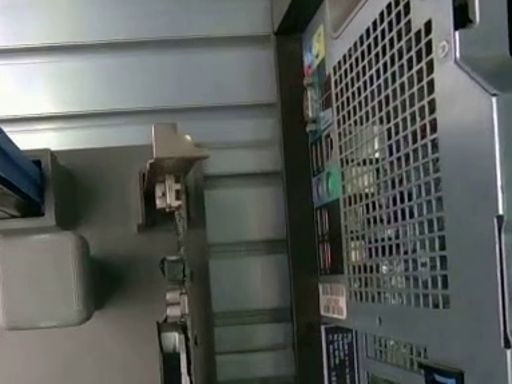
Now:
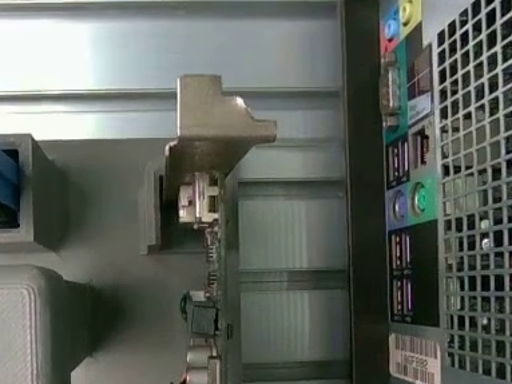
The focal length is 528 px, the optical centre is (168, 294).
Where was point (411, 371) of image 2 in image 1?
[331, 309]
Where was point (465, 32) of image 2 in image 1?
[349, 66]
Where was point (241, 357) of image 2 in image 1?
[211, 307]
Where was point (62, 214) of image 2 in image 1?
[72, 206]
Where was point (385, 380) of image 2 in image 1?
[317, 319]
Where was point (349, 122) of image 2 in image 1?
[283, 128]
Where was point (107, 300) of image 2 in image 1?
[109, 268]
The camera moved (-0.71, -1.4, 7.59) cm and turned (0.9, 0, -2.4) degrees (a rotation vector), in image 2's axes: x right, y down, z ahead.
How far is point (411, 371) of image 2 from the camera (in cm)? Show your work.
Match in image 1: (331, 309)
Lens distortion: small
With the camera's turn undone = (331, 309) rotated by (-0.9, 0, 2.4) degrees = (330, 324)
Disparity in x = 330 − 411 = -81 px
Pixels from centre = 330 − 168 = 162 px
Depth = (focal length × move right − pixels from centre × move ahead) / disparity = (528 × (-0.71) − 162 × 7.59) / (-81) = (-374.88 − 1229.58) / (-81) = -1604.46 / (-81) = 19.8 cm
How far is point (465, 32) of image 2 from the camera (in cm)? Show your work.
Match in image 1: (349, 66)
Lens distortion: small
With the camera's turn undone = (349, 66) rotated by (-0.9, 0, 2.4) degrees = (357, 83)
Disparity in x = 357 − 465 = -108 px
Pixels from centre = 357 − 168 = 189 px
Depth = (focal length × move right − pixels from centre × move ahead) / disparity = (528 × (-0.71) − 189 × 7.59) / (-108) = (-374.88 − 1434.51) / (-108) = -1809.39 / (-108) = 16.8 cm
